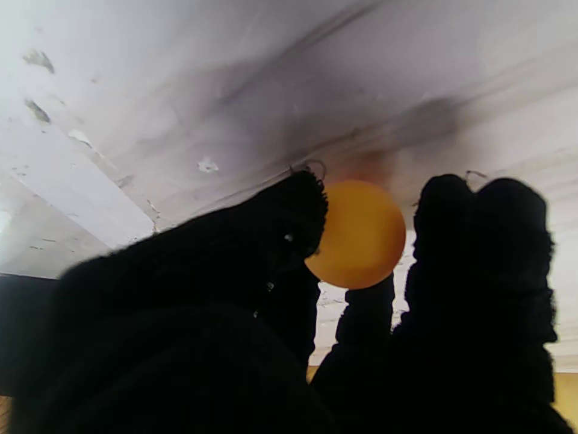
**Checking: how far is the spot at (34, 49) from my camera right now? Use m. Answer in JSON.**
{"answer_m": 0.096}

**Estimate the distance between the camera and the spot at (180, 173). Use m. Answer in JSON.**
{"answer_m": 0.134}

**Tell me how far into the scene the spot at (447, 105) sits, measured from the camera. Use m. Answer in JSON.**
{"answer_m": 0.092}

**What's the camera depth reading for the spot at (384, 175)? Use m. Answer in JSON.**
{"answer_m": 0.120}

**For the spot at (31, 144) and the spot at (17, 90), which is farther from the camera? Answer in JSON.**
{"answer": "spot at (31, 144)"}

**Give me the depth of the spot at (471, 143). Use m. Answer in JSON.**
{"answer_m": 0.103}

